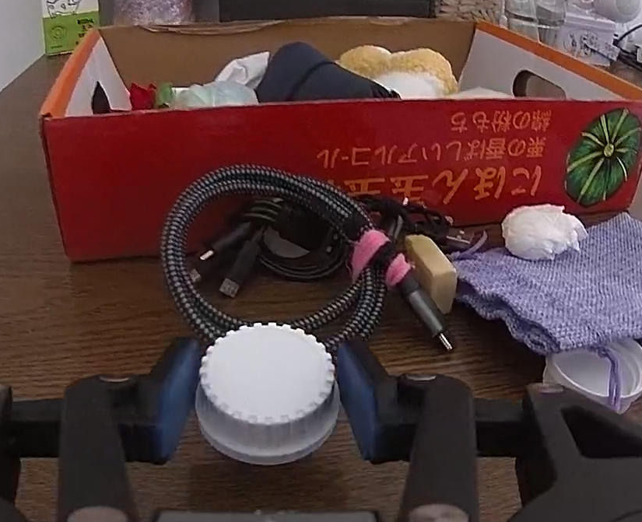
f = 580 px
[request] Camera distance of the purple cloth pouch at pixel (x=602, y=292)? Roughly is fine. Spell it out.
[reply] Two hundred twenty-eight millimetres
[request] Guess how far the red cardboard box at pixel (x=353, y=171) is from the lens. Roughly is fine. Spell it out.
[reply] Two hundred fifty-nine millimetres
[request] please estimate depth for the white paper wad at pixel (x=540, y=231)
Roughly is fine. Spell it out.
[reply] Two hundred fifty-five millimetres
